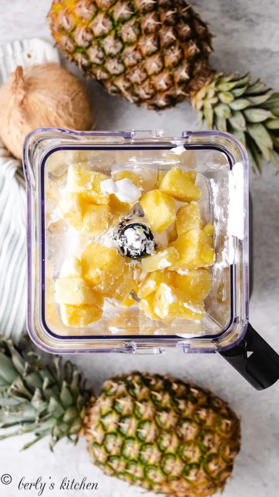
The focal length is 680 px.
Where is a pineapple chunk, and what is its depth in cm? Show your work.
Pixel: (107, 271)
Edge pixels: (85, 248), (128, 293)
Span in the image = sqrt((128 - 85)**2 + (293 - 248)**2) = 62 px
Actual span ~ 3.9 cm
Distance = focal length * actual span / span in the image = 680 * 3.9 / 62 = 42.8 cm
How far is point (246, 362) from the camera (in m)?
0.458
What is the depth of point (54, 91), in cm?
54.4
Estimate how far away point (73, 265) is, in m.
0.428
